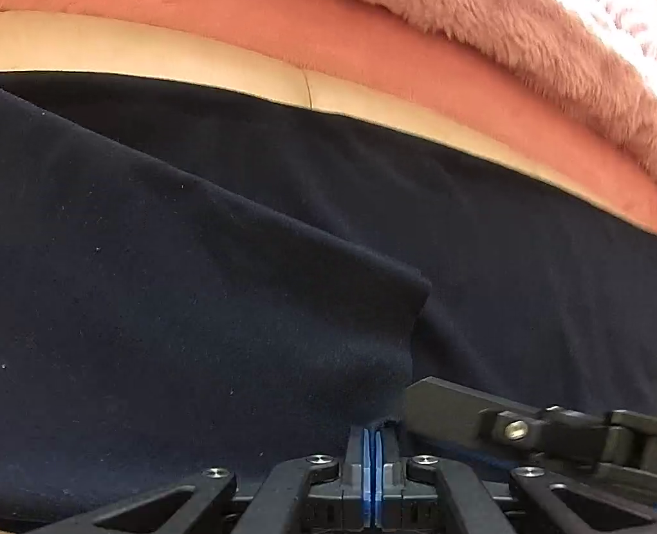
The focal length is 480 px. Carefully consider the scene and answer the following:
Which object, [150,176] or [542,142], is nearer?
[150,176]

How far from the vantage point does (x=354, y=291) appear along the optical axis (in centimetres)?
20.6

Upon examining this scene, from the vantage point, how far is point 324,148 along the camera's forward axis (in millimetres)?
243

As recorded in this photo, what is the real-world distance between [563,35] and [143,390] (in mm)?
445

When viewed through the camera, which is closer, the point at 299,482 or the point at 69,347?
the point at 299,482

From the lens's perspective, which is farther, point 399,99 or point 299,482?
point 399,99

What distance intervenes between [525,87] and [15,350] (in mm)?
444

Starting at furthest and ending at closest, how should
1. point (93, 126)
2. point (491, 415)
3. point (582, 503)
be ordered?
1. point (93, 126)
2. point (491, 415)
3. point (582, 503)

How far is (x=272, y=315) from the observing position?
18.5cm

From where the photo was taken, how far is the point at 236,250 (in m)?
0.193

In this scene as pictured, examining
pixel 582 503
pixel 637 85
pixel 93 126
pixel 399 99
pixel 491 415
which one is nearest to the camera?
pixel 582 503

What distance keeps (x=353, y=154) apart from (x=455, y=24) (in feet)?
0.639

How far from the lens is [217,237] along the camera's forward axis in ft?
0.627

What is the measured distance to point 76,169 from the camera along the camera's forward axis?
6.94 inches

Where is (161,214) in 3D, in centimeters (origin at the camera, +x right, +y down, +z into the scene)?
(-6.7, -2.2, 18.5)

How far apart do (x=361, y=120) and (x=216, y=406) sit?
18.1 centimetres

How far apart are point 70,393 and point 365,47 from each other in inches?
11.50

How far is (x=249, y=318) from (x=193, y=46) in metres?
0.174

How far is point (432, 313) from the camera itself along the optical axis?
22.3 cm

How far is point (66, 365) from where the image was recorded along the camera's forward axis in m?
0.142

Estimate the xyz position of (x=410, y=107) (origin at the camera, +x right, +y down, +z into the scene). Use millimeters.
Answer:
(54, -112, 318)

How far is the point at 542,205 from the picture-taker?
32.4 centimetres

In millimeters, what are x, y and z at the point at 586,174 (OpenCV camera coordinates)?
(251, -98, 422)
